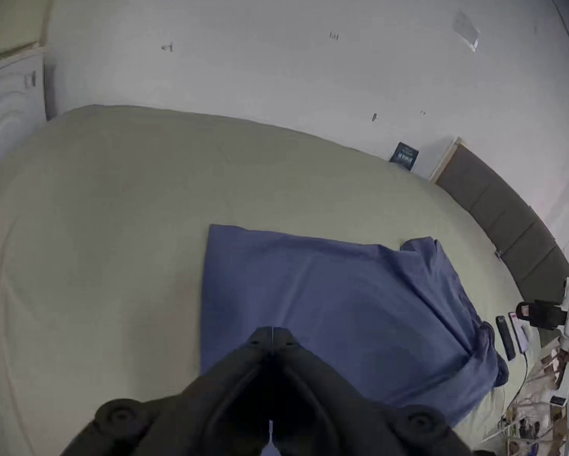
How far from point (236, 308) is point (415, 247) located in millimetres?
416

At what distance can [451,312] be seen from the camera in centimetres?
32.7

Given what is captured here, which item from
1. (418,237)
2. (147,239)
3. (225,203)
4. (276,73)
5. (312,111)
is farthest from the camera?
(312,111)

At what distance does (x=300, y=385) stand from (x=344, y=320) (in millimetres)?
213

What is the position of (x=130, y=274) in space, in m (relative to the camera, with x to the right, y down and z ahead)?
(-0.195, 0.057, 0.226)

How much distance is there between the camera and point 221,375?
65 millimetres

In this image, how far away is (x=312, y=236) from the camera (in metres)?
0.39

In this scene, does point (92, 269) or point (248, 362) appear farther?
point (92, 269)

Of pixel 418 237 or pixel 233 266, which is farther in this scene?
pixel 418 237

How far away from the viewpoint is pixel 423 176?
122.2 centimetres

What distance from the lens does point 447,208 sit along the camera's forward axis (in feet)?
2.77

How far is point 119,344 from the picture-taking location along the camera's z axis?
165 mm

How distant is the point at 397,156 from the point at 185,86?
1.13 m

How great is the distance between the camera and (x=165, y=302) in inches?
8.70

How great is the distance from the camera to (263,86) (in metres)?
0.79

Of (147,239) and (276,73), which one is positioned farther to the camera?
(276,73)

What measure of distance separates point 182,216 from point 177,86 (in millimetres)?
745

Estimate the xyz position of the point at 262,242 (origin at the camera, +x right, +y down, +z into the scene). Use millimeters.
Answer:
(-34, 23, 329)

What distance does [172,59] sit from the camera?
24.71 inches

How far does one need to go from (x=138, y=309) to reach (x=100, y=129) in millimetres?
639

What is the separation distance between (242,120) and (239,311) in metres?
0.82

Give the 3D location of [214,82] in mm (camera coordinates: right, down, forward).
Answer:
(-277, -600, 739)

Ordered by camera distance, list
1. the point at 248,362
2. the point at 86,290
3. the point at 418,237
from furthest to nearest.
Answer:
the point at 418,237 > the point at 86,290 > the point at 248,362
